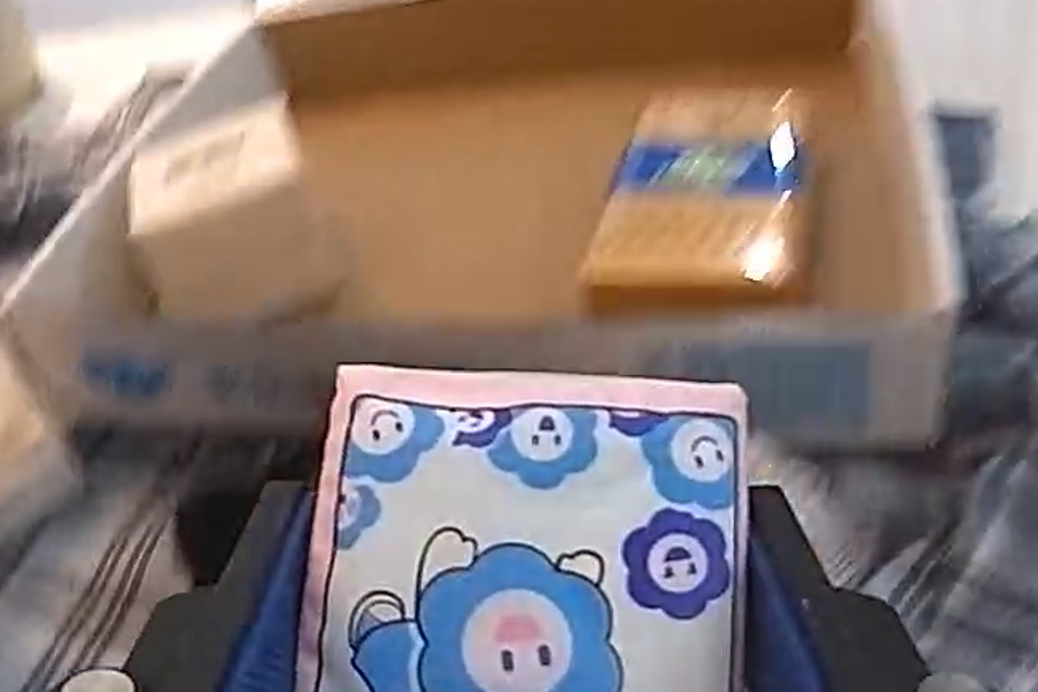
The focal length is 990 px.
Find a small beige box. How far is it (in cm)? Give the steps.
Pixel: (236, 242)
Endpoints: (135, 263), (313, 194)
Apparent span = √((313 − 135)² + (263 − 194)²) = 191 px
True span ≈ 5.5 cm
Depth = focal length × true span / apparent span = 990 × 5.5 / 191 = 28.5 cm
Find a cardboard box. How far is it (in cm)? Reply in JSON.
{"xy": [466, 127], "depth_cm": 35.3}
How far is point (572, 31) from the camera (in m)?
0.35
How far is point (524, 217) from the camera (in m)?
0.30
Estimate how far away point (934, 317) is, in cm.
17.9
